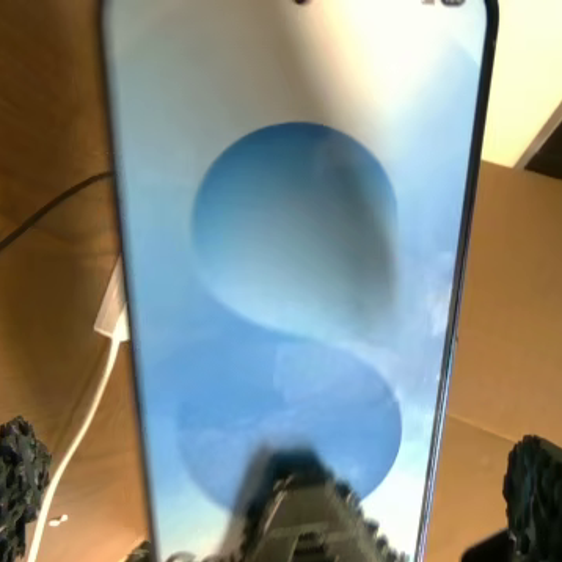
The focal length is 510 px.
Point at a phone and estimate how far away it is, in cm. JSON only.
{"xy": [299, 107], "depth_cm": 10.0}
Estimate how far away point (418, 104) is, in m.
0.102
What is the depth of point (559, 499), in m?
0.083
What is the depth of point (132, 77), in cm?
9.7
